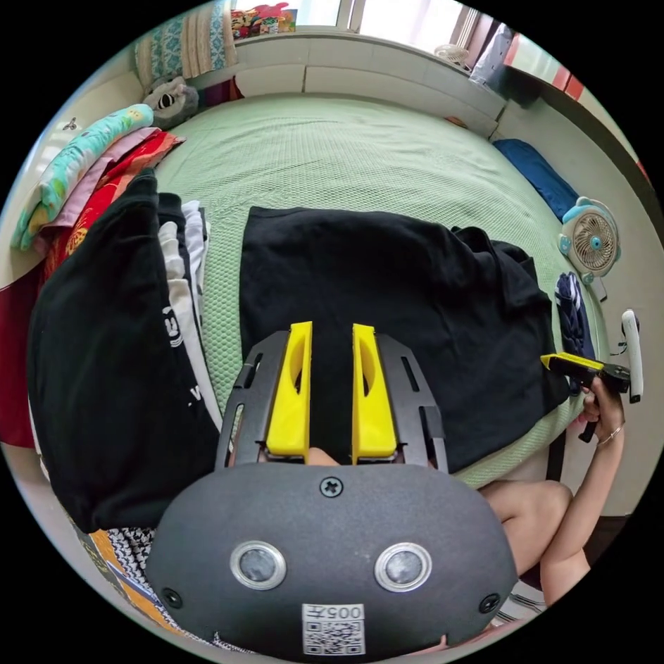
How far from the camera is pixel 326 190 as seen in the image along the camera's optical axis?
375 mm

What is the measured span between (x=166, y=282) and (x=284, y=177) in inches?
15.07

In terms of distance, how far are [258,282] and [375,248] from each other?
19.1 centimetres

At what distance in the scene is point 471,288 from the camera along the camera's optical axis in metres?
0.294

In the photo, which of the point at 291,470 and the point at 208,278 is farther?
the point at 208,278

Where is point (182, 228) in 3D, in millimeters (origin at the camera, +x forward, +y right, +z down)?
(233, -232, -162)

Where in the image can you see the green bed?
(360, 149)

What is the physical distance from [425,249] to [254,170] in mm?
462

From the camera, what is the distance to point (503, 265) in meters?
0.258

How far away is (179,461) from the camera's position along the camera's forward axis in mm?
147

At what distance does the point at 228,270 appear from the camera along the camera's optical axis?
0.986 feet

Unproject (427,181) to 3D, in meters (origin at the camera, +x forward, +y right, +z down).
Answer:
(0.431, 0.270, -0.433)

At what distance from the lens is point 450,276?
302mm

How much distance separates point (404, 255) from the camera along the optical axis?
0.991 ft

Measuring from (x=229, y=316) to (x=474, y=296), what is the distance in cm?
41.2

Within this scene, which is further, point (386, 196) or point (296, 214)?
point (386, 196)

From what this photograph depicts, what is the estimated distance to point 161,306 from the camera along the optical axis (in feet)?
0.513
